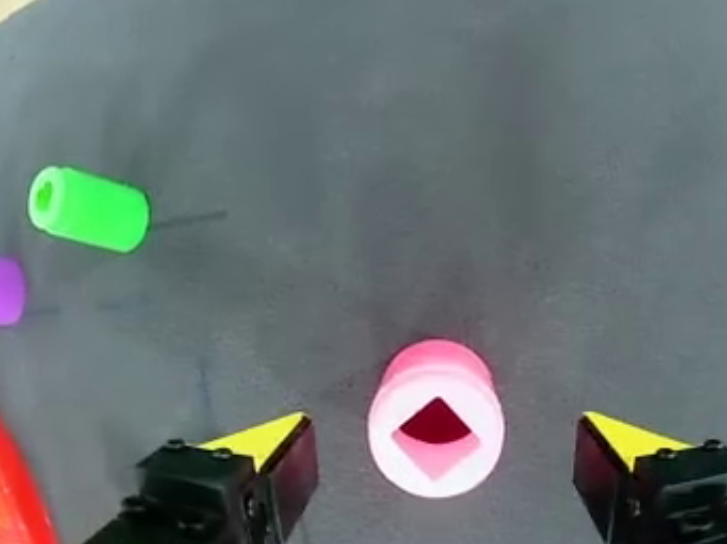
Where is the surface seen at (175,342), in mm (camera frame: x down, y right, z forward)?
(30, -81, 181)

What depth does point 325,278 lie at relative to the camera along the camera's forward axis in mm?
170

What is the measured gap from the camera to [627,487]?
6.9 cm

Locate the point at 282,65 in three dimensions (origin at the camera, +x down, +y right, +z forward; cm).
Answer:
(-8.8, -3.8, 17.9)

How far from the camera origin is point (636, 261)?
15.0 centimetres

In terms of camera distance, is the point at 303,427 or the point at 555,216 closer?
the point at 303,427

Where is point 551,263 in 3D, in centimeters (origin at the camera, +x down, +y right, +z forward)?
(-0.3, 6.9, 15.6)

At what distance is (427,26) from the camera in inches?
6.67

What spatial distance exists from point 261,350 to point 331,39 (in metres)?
0.132

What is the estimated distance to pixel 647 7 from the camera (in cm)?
15.3

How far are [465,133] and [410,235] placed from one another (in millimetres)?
45

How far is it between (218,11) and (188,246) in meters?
0.114

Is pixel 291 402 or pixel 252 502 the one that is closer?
pixel 252 502

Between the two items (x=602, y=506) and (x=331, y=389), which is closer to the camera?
(x=602, y=506)

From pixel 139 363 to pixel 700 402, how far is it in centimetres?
24.2

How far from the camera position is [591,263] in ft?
0.504

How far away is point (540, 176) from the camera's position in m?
0.158

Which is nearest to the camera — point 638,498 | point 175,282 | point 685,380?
point 638,498

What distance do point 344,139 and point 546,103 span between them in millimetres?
82

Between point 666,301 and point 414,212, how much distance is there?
0.105 m

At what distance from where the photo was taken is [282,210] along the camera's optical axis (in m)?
0.175

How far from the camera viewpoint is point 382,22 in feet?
0.567

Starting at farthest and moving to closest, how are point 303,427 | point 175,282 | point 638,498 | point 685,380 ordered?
point 175,282
point 685,380
point 303,427
point 638,498
